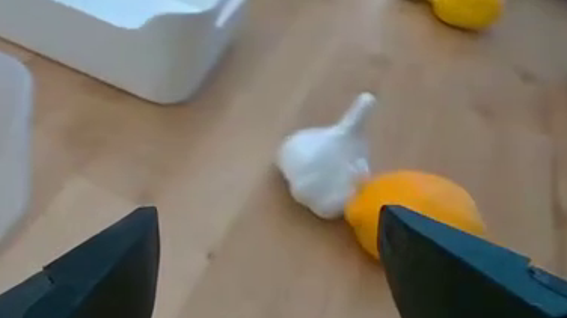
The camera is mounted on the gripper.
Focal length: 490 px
The depth of the surface at 36,281 is 67 millimeters.
Relative to the camera, the surface at 169,24 sits at a depth of 278 millimeters.
Along the camera's viewing axis, the surface at 234,20 is 363 millimeters out.
